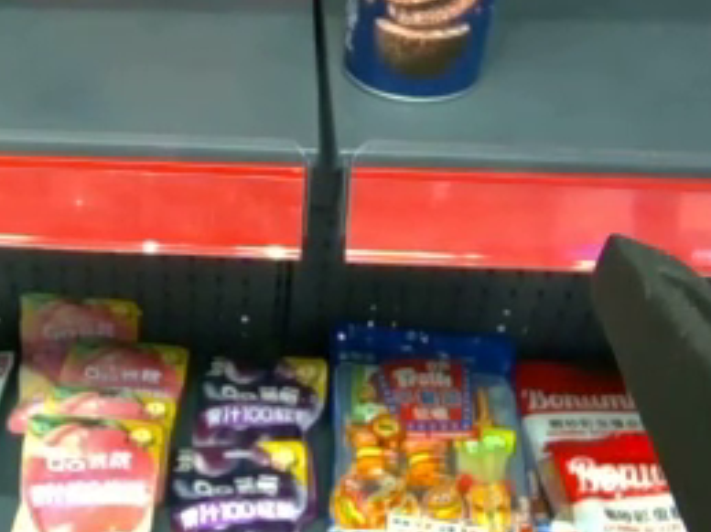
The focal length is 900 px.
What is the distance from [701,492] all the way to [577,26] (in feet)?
1.443

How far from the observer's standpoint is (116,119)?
1.302 ft

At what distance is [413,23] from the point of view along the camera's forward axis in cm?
41.7

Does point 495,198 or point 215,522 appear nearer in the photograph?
point 495,198

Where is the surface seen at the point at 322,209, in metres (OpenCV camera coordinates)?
(-0.016, -0.025, 0.409)

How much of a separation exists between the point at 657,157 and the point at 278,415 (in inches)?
17.51

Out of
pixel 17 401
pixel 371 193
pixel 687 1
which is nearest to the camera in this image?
pixel 371 193

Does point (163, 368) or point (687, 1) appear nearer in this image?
point (687, 1)

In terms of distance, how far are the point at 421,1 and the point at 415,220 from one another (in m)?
0.097

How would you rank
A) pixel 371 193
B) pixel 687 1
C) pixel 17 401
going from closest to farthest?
pixel 371 193
pixel 687 1
pixel 17 401

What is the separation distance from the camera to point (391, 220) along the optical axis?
396mm

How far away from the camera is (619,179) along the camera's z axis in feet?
1.315

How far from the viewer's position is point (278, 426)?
2.504 feet

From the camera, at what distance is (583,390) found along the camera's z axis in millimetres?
839

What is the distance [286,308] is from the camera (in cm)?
84.2

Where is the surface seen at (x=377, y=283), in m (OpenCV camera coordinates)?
(0.017, 0.017, 0.833)

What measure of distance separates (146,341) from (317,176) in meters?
0.488

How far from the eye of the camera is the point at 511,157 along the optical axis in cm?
39.8

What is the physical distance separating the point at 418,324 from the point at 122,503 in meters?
0.325

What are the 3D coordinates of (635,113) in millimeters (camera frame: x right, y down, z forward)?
(123, -68, 443)

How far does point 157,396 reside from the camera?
76.1cm

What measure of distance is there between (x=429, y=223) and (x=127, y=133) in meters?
0.136

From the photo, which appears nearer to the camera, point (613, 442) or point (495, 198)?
point (495, 198)
